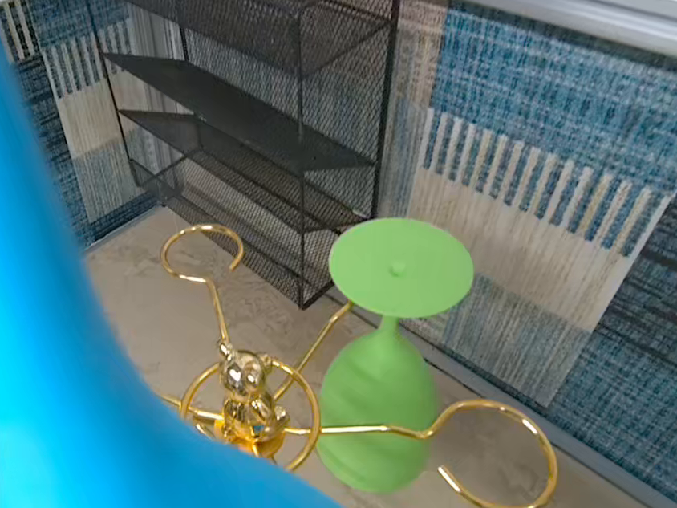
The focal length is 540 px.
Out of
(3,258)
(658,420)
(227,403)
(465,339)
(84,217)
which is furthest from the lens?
(84,217)

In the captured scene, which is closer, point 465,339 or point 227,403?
point 227,403

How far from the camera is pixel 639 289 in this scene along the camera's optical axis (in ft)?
1.741

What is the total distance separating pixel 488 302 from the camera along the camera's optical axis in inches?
25.02

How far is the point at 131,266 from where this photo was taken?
2.425ft

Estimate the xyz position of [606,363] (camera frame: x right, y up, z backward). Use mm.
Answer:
(249, -103, -578)

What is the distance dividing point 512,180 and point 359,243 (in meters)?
0.283

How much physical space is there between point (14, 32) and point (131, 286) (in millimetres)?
326

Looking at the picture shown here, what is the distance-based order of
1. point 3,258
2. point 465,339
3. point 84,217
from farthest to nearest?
1. point 84,217
2. point 465,339
3. point 3,258

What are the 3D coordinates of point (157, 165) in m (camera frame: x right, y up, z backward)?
(-0.297, 0.133, -0.859)

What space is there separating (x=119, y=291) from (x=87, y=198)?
185 mm

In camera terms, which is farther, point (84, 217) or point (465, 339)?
point (84, 217)

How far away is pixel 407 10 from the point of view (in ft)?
1.784

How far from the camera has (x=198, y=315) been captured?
682 mm

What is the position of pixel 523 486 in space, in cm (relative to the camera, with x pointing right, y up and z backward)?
(17.5, -21.7, -55.9)

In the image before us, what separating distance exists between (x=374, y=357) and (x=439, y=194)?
30.3 centimetres

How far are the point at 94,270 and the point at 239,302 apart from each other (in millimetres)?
220

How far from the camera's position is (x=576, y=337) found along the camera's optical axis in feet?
1.925

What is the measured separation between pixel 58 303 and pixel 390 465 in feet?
1.181

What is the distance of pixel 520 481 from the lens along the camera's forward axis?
1.847 feet

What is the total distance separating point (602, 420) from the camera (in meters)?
0.607

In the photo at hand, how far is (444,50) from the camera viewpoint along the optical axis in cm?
54.0

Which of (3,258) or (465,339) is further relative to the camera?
(465,339)
